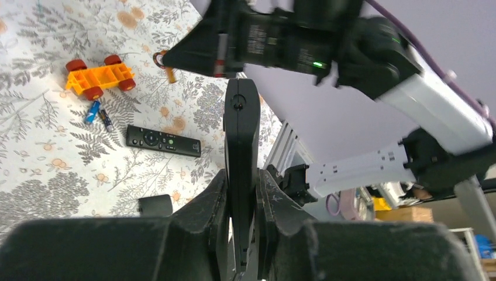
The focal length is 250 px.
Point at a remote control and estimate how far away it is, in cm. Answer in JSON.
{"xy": [143, 137], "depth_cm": 44.8}
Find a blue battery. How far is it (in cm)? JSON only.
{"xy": [95, 106], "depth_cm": 40.8}
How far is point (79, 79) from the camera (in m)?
0.395
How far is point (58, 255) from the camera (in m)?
0.031
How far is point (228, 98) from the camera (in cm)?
9.5
